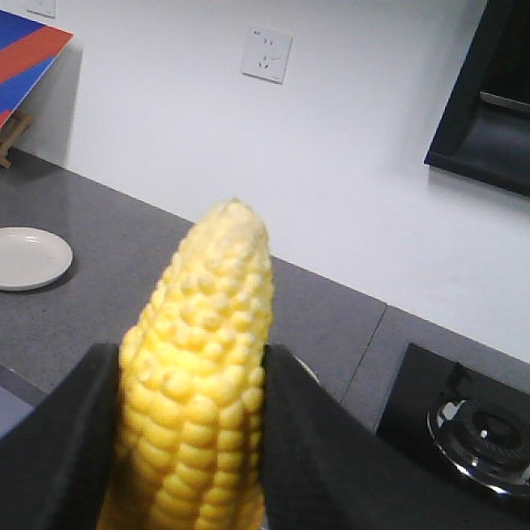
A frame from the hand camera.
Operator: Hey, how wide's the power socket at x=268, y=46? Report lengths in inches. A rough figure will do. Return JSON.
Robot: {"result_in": 3}
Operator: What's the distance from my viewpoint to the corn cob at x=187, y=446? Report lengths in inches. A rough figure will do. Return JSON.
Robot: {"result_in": 4}
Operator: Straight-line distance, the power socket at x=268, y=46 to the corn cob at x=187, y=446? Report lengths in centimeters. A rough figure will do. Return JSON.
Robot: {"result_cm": 104}
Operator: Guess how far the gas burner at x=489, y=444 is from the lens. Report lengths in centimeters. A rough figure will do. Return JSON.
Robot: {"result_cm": 78}
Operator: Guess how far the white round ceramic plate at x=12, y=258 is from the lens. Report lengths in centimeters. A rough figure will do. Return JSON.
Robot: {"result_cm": 103}
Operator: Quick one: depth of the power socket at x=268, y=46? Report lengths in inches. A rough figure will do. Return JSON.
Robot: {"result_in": 41}
